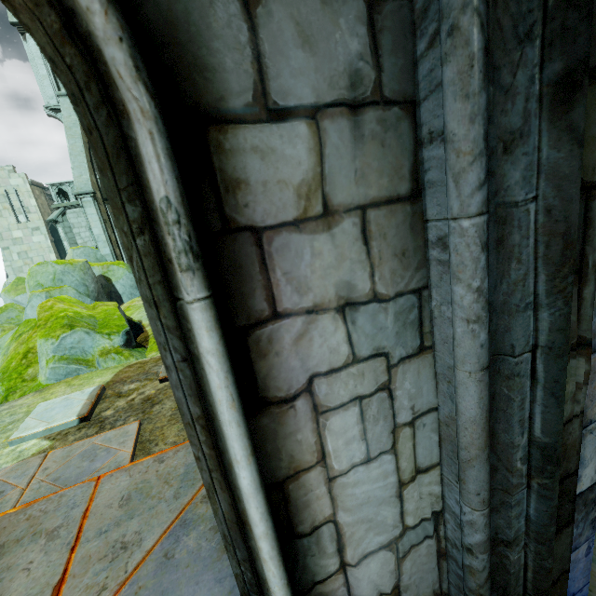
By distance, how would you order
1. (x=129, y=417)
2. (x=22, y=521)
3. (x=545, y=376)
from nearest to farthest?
(x=545, y=376) < (x=22, y=521) < (x=129, y=417)

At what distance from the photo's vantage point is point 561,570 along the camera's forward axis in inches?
49.8

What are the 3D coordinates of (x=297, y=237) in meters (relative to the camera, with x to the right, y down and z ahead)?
(0.00, -0.14, 0.68)

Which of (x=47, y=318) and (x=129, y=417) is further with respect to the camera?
(x=47, y=318)

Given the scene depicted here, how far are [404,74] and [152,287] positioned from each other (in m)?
0.77

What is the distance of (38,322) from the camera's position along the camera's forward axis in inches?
300

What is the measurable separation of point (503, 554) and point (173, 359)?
4.65ft

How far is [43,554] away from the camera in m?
2.40

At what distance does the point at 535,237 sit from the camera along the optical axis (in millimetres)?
808

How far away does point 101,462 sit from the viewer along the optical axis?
11.6 ft

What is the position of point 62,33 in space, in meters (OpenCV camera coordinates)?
(-0.41, -0.47, 0.52)

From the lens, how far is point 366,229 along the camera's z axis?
29.8 inches

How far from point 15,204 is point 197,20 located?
50.9 m

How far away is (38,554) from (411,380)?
3391 mm

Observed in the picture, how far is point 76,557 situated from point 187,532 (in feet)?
2.86

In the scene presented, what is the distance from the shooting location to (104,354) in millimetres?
7156

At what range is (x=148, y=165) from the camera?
0.53 meters

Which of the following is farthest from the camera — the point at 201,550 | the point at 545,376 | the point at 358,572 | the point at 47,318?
the point at 47,318

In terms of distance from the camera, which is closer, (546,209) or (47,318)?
(546,209)

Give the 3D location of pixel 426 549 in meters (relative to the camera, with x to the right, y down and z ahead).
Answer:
(0.48, 0.93, 1.10)

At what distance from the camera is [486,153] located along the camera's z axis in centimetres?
72

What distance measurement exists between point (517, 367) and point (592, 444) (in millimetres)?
767

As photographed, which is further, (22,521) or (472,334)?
(22,521)
